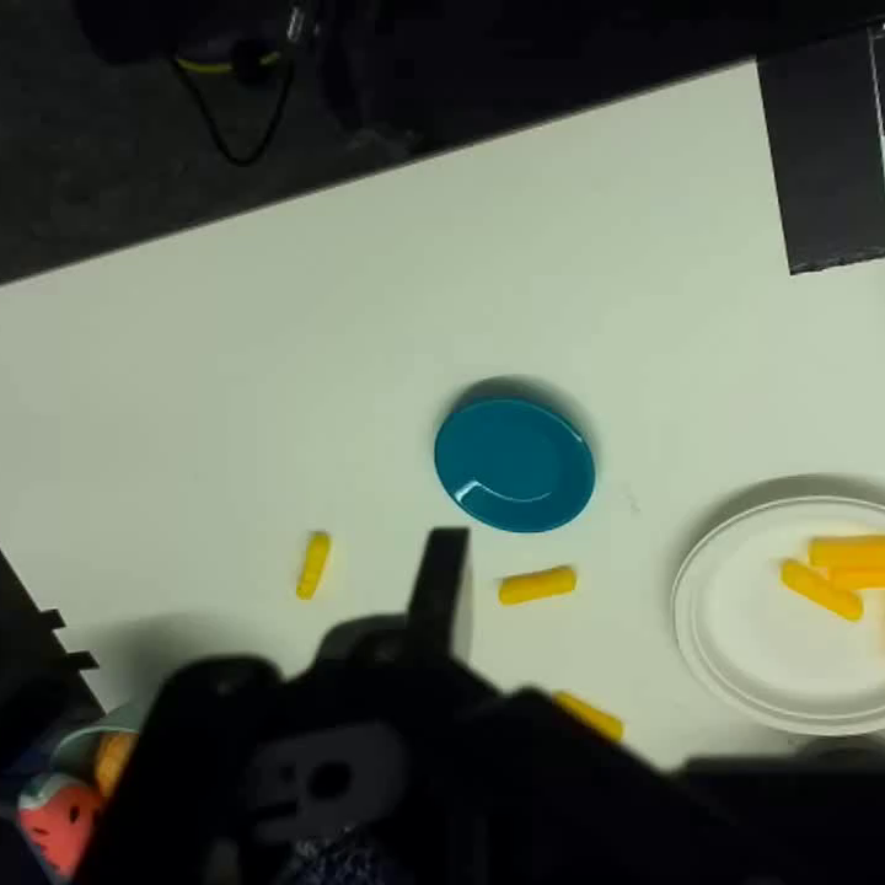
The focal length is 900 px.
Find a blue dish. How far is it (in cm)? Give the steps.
Location: (513, 461)
Endpoints: (435, 462), (595, 462)
Size in the image = 595 - 435 = 160 px
Actual size: about 10.0 cm
Depth = focal length * actual size / size in the image = 900 * 10.0 / 160 = 56.2 cm
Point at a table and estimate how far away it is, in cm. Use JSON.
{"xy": [153, 369], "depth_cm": 58.1}
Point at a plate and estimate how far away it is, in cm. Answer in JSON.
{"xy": [761, 652], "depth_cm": 58.1}
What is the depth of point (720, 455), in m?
0.526
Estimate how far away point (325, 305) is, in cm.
53.3
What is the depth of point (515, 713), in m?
0.095
